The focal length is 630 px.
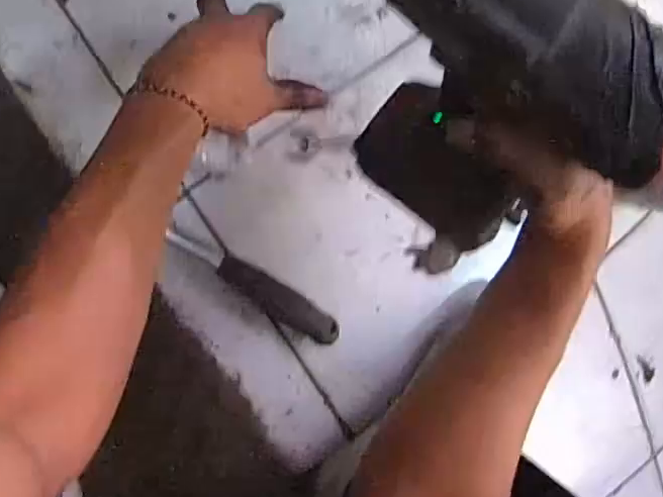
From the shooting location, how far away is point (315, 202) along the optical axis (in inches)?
21.75

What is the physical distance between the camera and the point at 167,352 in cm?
55.1

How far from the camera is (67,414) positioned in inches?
11.72

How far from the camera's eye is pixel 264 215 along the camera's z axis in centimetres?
54.1

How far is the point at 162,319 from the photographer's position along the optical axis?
1.792 ft

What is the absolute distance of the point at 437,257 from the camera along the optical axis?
586 millimetres

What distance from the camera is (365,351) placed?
59.2 centimetres

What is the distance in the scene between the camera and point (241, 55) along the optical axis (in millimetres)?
377

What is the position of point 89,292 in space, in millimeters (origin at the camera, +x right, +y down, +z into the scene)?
(-123, 24, 305)

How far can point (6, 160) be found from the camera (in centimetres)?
48.5

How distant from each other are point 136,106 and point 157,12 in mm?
200

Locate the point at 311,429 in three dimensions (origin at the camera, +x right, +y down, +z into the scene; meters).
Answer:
(-0.013, 0.177, 0.597)

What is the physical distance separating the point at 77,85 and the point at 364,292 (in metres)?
0.319

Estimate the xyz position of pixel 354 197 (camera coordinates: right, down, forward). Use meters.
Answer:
(0.021, -0.045, 0.563)

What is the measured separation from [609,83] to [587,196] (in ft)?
0.309
